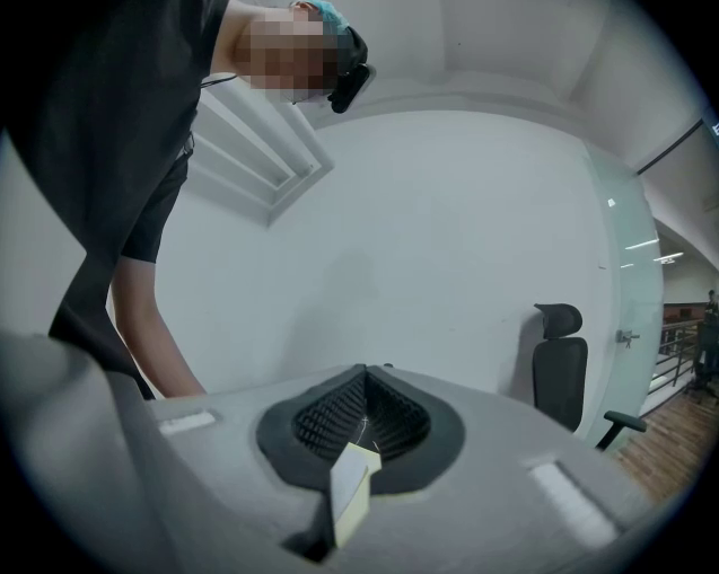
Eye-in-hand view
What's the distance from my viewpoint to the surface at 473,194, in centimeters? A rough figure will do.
82cm.
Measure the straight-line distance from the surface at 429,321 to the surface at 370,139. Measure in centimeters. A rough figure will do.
It's about 137cm.
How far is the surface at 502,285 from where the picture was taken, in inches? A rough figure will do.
Approximately 29in.
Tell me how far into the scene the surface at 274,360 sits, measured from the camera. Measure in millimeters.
1124mm from the camera.
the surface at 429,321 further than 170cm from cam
No.
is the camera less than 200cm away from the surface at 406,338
Yes.
